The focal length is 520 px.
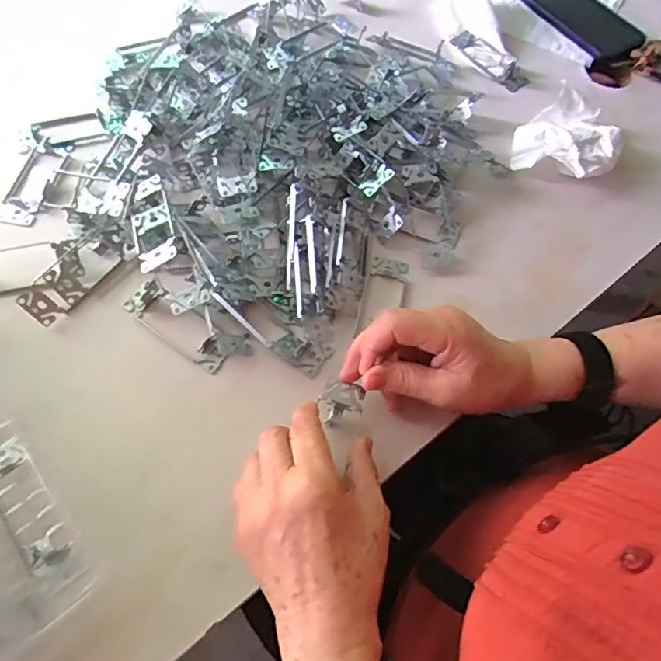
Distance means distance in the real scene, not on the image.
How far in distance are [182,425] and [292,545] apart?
15.4cm

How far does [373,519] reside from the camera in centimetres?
33.4

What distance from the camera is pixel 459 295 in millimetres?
476

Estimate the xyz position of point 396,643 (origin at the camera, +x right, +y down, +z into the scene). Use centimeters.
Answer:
(5.0, 23.4, 40.5)

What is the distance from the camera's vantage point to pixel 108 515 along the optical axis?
14.82 inches

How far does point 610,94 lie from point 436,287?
315 millimetres

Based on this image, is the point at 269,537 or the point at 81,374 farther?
the point at 81,374

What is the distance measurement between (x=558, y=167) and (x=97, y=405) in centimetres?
47.4

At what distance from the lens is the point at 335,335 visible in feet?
1.48

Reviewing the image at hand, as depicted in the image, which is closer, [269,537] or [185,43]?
[269,537]

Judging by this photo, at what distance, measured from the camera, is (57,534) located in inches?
13.97

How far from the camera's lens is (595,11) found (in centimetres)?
60.0

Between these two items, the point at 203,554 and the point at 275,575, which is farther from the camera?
the point at 203,554

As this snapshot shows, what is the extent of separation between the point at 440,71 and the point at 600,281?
286mm

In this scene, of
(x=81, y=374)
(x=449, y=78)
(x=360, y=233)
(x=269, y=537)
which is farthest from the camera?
(x=449, y=78)

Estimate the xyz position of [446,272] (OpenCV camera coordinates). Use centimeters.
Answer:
(10.7, -5.4, 47.7)

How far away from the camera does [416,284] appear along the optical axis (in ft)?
1.56

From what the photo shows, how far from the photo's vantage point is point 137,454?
409mm

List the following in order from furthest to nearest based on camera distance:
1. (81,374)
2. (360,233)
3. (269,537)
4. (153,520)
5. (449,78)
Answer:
1. (449,78)
2. (360,233)
3. (81,374)
4. (153,520)
5. (269,537)

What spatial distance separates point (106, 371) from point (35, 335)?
2.68 inches

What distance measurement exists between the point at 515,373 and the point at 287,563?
0.20 meters

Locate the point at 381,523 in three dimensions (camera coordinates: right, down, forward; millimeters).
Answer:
(33, 121, 338)

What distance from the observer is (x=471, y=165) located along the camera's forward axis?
0.50 m
